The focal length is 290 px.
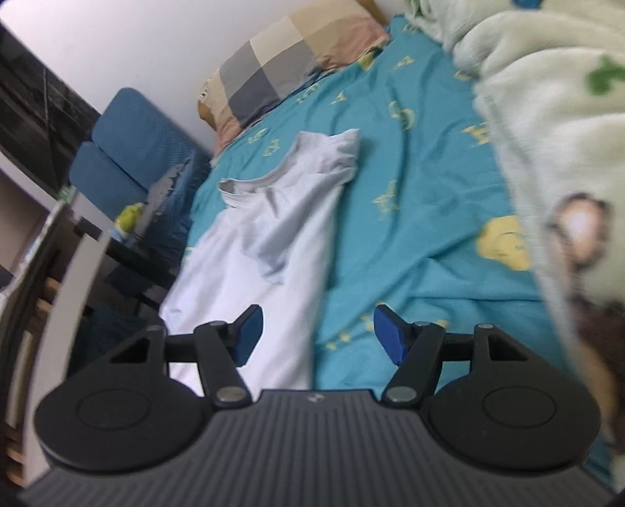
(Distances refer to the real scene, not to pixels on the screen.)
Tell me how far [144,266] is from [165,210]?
0.836 ft

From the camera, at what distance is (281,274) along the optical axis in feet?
1.277

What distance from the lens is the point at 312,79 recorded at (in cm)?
77.9

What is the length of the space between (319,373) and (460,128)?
1.236 feet

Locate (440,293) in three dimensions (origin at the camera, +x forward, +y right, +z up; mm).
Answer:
(248, 113, -48)

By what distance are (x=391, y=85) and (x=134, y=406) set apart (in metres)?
0.638

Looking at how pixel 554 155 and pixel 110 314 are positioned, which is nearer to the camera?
pixel 554 155

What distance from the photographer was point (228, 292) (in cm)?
44.0

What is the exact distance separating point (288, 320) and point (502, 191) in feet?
0.965

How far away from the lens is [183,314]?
0.513 metres

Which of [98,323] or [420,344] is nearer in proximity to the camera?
[420,344]

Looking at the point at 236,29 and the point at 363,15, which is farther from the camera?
the point at 236,29

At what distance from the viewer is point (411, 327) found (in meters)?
0.097

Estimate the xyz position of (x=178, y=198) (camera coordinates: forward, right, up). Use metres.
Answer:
(1.022, -0.538, 0.170)

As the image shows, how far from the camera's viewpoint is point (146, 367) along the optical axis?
0.198 feet

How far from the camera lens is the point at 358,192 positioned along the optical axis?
1.334ft

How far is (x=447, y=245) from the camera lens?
0.891 ft

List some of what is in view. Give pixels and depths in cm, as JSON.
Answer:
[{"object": "T-shirt", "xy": [270, 250], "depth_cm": 40.0}, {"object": "checked pillow", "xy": [289, 59], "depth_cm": 80.7}, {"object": "blue chair", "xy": [129, 148], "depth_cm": 117.9}]
